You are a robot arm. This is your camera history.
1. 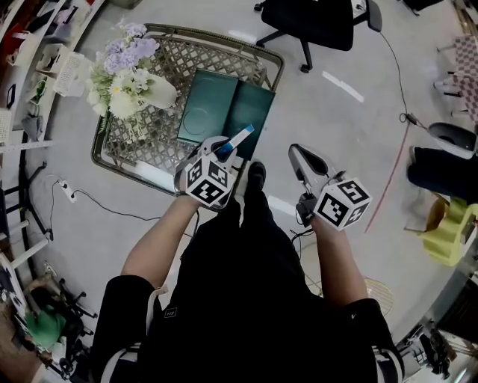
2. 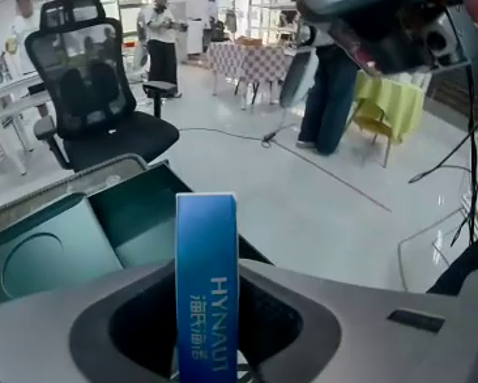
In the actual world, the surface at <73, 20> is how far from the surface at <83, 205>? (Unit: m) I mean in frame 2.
1.08
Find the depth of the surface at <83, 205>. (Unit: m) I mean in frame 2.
0.20
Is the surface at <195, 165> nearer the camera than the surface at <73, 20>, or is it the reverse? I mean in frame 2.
surface at <73, 20>
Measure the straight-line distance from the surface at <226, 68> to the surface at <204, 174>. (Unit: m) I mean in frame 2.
1.54
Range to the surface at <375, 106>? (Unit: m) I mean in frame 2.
1.52
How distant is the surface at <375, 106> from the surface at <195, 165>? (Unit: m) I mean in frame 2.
1.66
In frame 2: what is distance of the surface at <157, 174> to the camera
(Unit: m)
0.29
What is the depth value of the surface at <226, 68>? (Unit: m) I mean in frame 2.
2.12
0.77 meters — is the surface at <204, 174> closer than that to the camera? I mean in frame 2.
no
